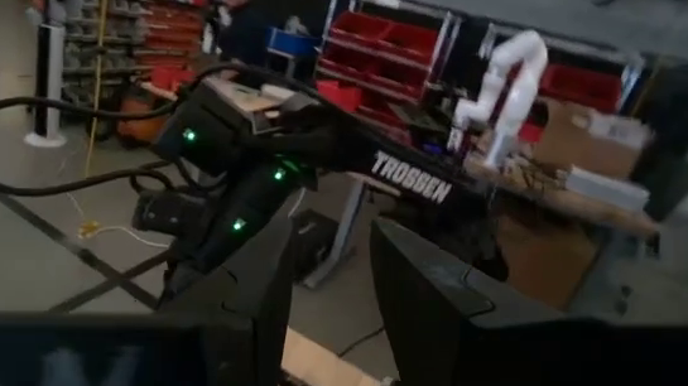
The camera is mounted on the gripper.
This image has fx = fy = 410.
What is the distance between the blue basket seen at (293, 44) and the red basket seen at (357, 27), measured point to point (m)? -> Best guess: 0.72 metres.
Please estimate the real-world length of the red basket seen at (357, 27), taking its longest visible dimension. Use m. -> About 0.51 metres.
